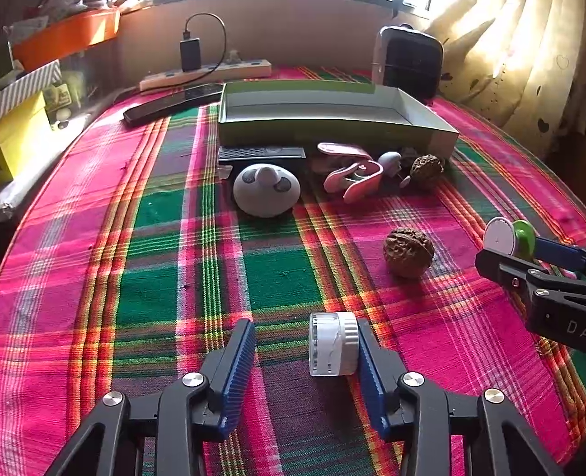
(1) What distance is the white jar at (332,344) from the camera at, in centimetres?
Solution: 9.9
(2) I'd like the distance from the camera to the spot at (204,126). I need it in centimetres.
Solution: 29.1
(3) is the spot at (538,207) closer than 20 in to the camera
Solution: yes
